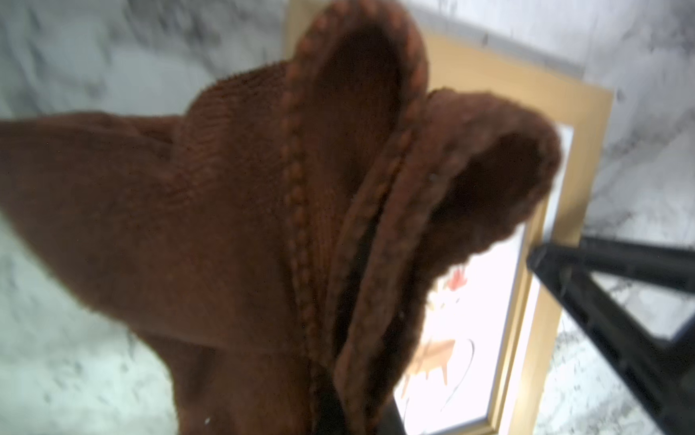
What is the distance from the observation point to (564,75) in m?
0.124

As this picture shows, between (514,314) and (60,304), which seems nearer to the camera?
(60,304)

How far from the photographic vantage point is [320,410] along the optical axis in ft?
0.221

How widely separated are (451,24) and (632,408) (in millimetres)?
323

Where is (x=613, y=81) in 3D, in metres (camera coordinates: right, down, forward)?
(0.138, -0.066, 0.137)

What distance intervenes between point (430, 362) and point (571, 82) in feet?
0.467

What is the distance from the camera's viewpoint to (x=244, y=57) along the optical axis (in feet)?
0.281

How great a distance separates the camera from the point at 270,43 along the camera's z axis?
8.7cm

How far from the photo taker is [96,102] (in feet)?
0.251

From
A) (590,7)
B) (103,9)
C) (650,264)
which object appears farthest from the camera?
(590,7)

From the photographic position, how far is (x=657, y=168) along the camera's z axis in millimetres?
166

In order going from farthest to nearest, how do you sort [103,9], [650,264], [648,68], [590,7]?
[648,68], [590,7], [650,264], [103,9]

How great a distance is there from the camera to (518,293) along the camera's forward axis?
0.445 feet

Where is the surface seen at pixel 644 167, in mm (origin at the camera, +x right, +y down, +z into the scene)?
(181, -29, 161)

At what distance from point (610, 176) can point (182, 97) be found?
8.47 inches

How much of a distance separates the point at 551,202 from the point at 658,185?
10.2 centimetres

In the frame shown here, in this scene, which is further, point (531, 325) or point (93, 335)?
point (531, 325)

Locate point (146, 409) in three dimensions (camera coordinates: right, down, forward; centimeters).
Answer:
(-7.4, 6.6, 10.0)

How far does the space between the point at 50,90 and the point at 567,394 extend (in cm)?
30.1

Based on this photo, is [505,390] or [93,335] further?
[505,390]

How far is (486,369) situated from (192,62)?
0.182m

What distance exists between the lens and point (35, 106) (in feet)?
0.239

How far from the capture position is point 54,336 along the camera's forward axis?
0.284ft
